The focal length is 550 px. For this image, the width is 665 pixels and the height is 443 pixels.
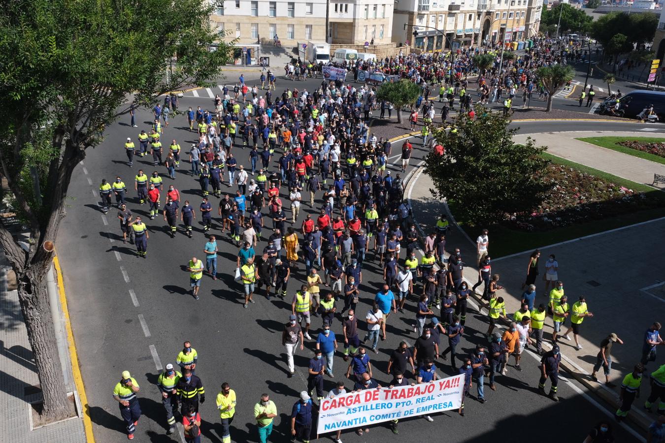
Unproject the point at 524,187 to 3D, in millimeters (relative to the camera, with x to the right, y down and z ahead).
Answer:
(7037, -1256, 20219)

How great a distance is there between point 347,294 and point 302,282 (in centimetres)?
269

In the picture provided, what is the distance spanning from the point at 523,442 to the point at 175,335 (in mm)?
8789

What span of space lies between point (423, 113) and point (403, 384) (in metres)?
26.6

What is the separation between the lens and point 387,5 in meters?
73.9

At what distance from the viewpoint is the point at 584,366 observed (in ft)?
46.8

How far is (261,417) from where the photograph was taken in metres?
10.6

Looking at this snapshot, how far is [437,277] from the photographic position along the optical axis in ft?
53.4

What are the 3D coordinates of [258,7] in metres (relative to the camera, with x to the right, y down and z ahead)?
(-8.90, -25.87, 66.62)

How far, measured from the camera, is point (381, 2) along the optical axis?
239 feet

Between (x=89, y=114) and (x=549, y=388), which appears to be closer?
(x=89, y=114)

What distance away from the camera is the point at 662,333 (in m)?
15.9

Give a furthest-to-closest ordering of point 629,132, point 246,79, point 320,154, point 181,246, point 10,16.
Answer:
point 246,79 > point 629,132 > point 320,154 > point 181,246 > point 10,16

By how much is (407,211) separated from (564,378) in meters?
8.52

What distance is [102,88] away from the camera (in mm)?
11141

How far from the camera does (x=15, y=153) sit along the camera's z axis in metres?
10.5

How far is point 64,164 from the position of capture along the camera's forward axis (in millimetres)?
11531

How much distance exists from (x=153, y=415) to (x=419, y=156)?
22705 mm

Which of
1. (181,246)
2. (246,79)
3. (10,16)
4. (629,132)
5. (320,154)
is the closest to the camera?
(10,16)

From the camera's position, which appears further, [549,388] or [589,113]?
[589,113]

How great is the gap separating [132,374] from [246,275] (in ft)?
13.1

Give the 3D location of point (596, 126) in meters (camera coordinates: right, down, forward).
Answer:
(19.84, -7.12, 41.38)

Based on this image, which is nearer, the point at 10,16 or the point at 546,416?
the point at 10,16
